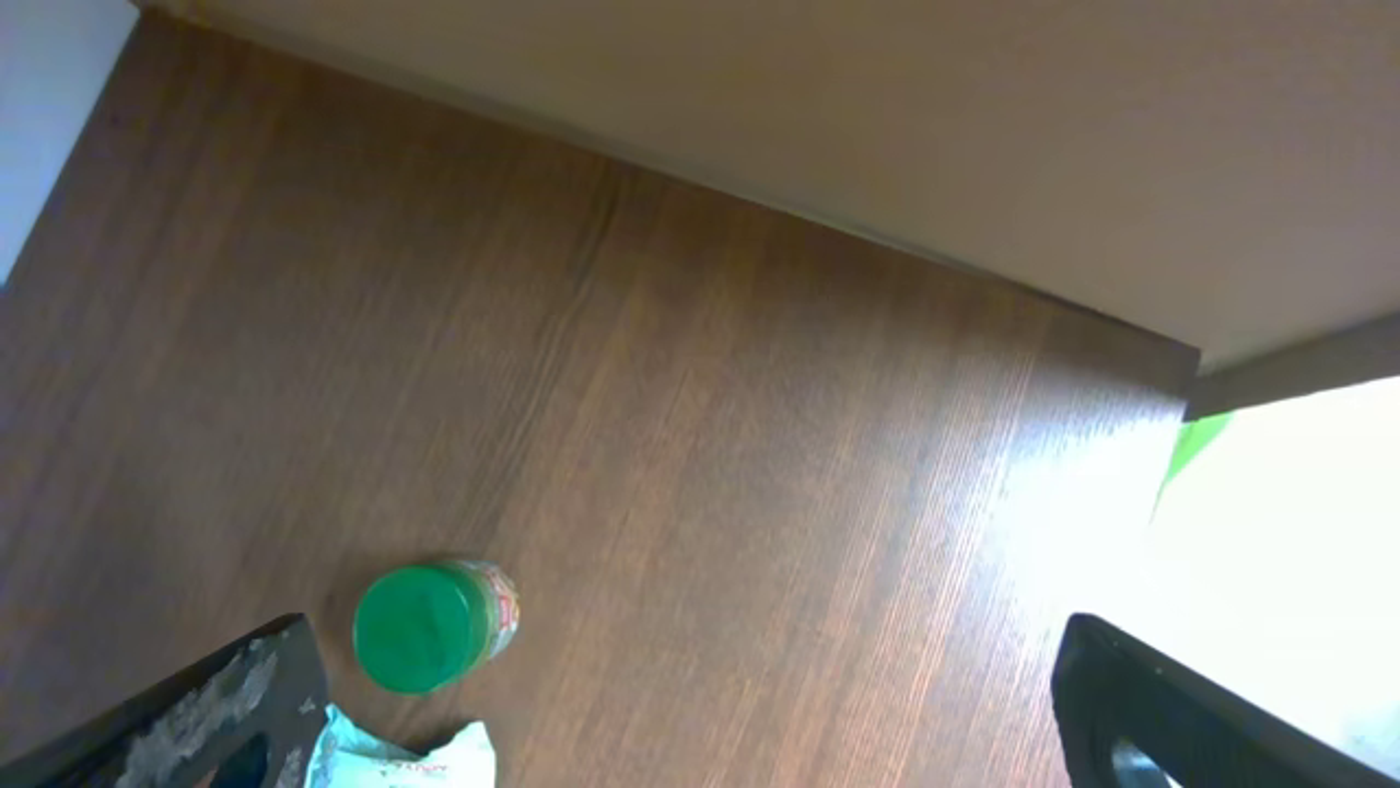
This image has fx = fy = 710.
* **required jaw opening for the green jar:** 0.06 meters
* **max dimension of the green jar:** 0.09 meters
